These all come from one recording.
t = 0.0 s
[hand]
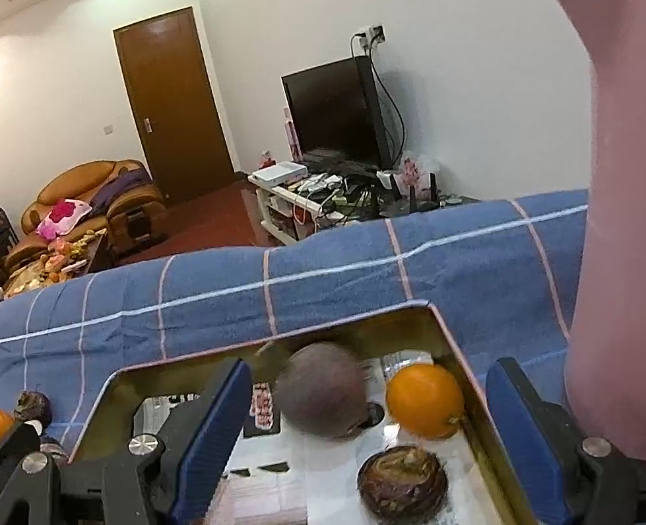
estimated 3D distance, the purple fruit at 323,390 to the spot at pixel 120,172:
12.8 ft
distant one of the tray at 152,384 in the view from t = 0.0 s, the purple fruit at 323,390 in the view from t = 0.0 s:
the tray
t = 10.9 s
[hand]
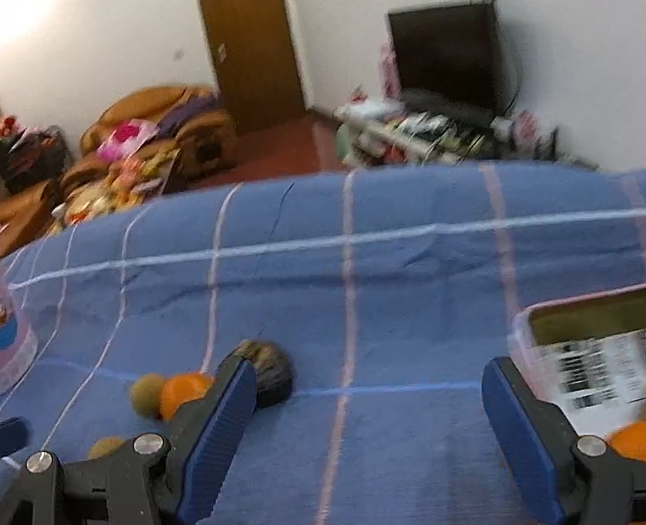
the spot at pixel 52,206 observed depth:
9.0 ft
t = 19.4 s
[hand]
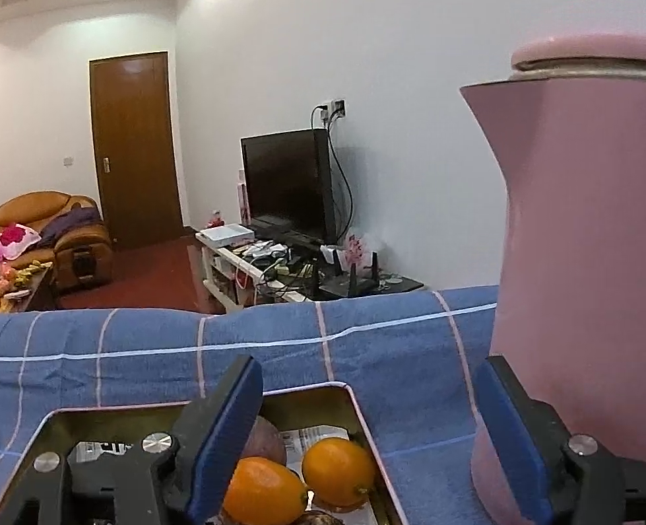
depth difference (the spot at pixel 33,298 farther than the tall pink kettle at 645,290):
5.0 ft
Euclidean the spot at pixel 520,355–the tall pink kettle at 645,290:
0.2 ft
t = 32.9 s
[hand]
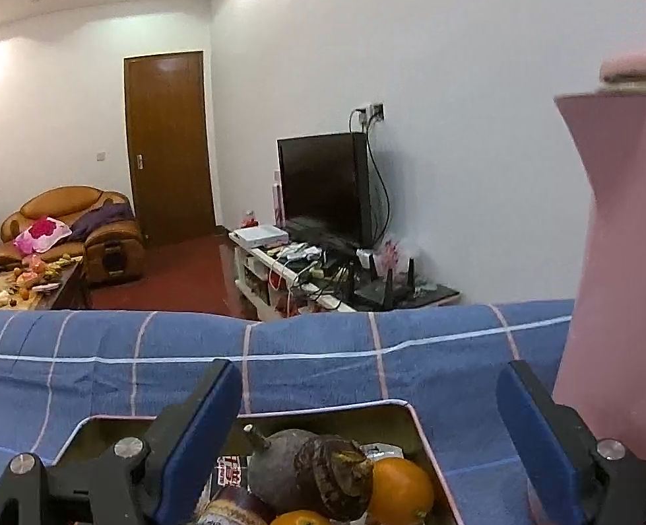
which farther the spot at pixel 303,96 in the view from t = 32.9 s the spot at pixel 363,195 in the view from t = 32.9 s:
the spot at pixel 303,96 in the view from t = 32.9 s
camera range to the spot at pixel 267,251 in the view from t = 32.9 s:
6.6 ft
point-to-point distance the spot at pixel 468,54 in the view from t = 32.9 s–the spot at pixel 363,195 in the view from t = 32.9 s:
2.1 ft
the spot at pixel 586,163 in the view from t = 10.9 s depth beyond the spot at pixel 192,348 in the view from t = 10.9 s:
2.9 ft
